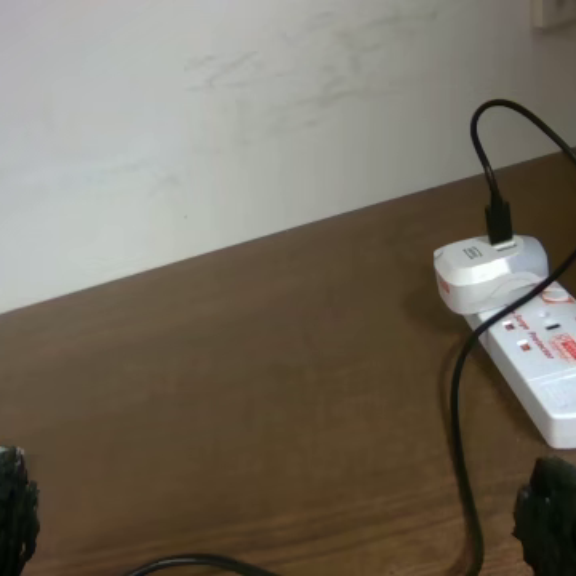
> Is the tool tip left of the socket at pixel (x=559, y=351)? (yes/no)
yes
> The socket at pixel (x=559, y=351): still ahead of the fingertips after they advance 0.098 m in the direction they face? (yes/no)
yes
